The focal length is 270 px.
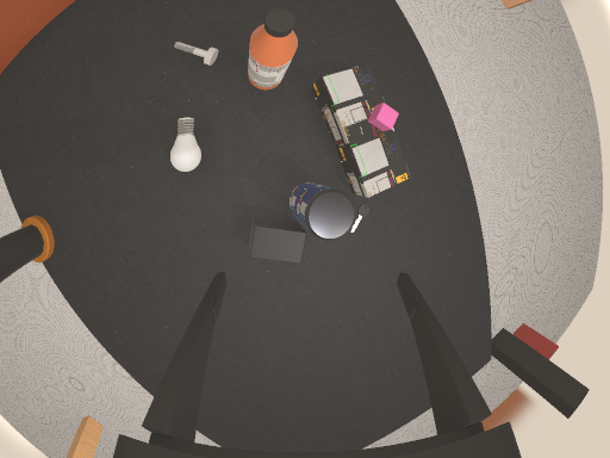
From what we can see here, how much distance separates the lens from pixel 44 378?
1.14m

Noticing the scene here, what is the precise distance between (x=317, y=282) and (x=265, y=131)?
276 mm

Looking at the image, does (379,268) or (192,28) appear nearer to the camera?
(192,28)

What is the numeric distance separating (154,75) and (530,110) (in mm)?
2590

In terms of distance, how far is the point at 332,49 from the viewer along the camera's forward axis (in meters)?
0.38

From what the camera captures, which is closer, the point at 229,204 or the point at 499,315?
the point at 229,204

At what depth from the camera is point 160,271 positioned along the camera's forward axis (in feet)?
1.34

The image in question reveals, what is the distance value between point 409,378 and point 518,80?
233.8 cm

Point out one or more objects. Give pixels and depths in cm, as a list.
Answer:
- bottle [272, 49]: 24.2 cm
- bulb [185, 147]: 33.3 cm
- box [354, 132]: 36.4 cm
- cube [383, 117]: 33.8 cm
- bolt [209, 55]: 32.1 cm
- can [323, 210]: 31.8 cm

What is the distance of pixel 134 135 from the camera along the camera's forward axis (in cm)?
34.7

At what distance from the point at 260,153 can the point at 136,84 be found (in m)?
0.25

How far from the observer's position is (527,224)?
5.819 ft

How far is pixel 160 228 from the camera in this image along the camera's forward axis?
392 millimetres

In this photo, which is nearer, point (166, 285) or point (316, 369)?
point (166, 285)

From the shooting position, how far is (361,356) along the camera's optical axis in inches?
21.64

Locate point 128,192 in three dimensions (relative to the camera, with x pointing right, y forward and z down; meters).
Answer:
(-0.290, 0.366, -0.060)

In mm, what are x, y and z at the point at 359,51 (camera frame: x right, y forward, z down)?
(96, 392, -314)

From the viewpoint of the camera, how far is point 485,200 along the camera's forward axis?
5.164 feet
